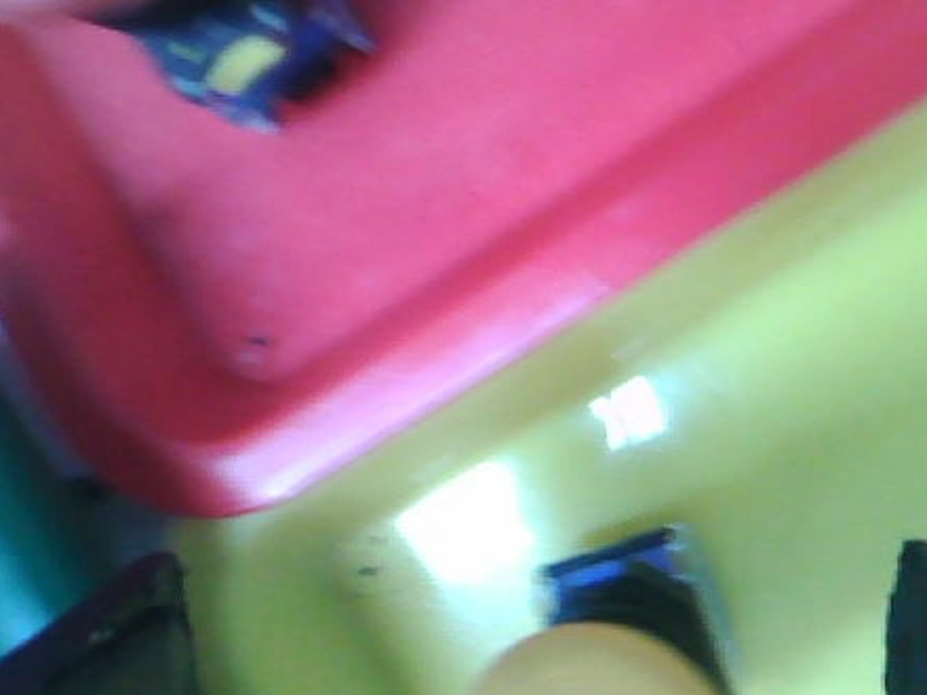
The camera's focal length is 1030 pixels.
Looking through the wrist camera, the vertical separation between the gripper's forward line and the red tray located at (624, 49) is 5.4 cm up.
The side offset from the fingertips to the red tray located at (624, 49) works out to 1.3 cm right.
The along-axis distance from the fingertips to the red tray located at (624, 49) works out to 11.3 cm.
